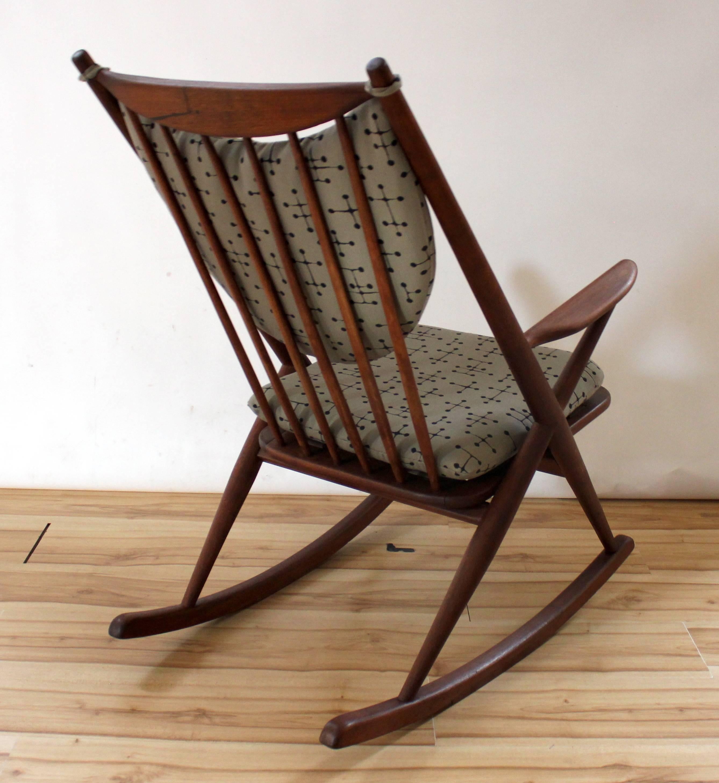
depth to the seat cushion seen at [449, 400]:
192 centimeters
the wooden chair frame seen at [359, 469] vs the back cushion seen at [301, 233] farther:
The wooden chair frame
how much farther the point at [338, 39] is than the teak rocking chair seen at [364, 342]:
62 centimeters
depth at the point at [614, 622]:
218 centimeters
the wooden spindle seen at [389, 304] depth from viewpoint:
160 centimeters
the point at [481, 623] camera range:
220 centimeters
the point at [183, 4] camera range:
233 centimeters
